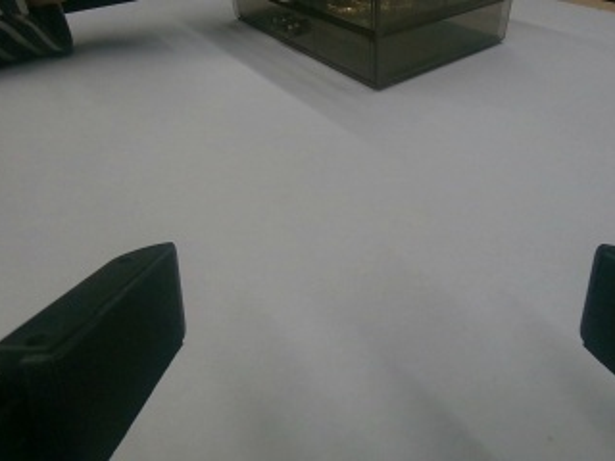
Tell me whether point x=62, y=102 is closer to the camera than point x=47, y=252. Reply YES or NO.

NO

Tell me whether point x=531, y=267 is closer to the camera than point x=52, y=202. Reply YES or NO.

YES

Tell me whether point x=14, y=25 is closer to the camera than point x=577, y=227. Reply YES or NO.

NO

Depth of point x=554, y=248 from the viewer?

Around 166 mm

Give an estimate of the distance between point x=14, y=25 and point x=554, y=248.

Around 432 mm

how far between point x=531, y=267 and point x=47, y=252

Around 211 mm

